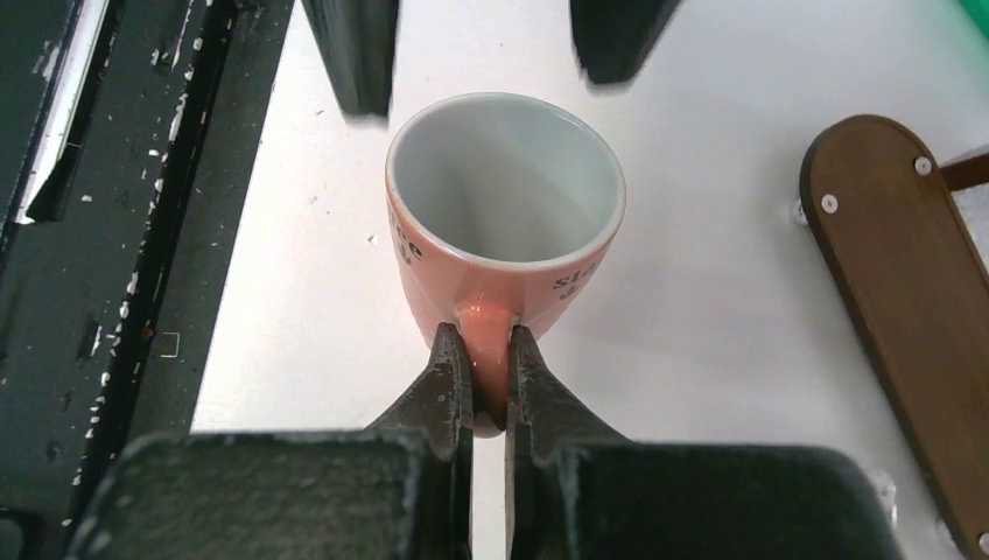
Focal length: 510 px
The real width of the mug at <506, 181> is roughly 5.9 cm.
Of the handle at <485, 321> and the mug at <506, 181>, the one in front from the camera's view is the handle.
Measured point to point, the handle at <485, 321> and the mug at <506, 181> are 5.6 cm apart.
